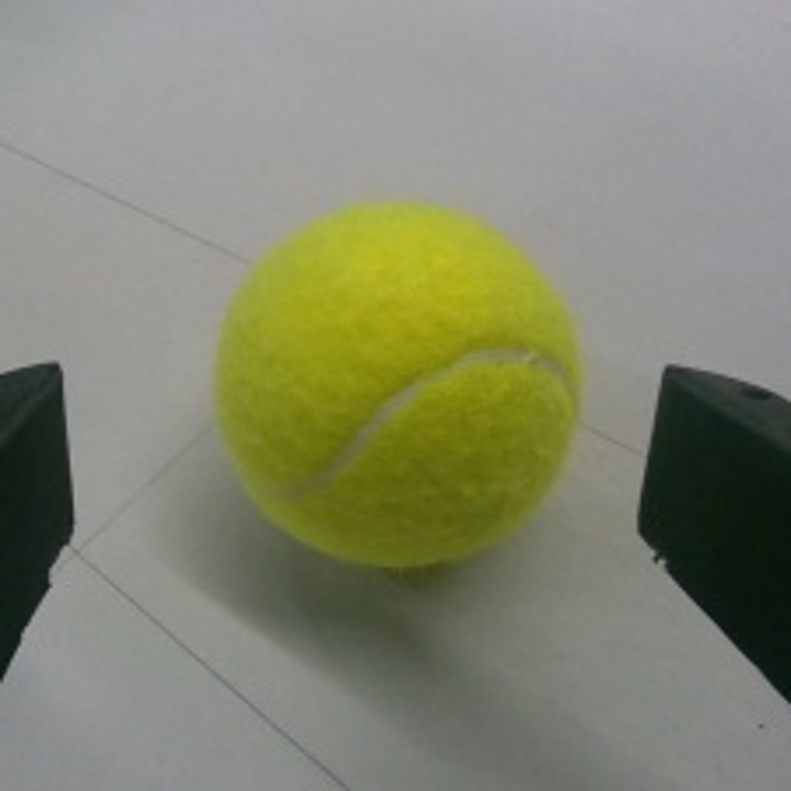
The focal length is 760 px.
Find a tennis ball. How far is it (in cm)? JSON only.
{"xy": [397, 362], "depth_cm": 11.4}
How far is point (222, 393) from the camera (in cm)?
13.3
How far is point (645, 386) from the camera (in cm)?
17.9
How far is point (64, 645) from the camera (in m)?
0.152
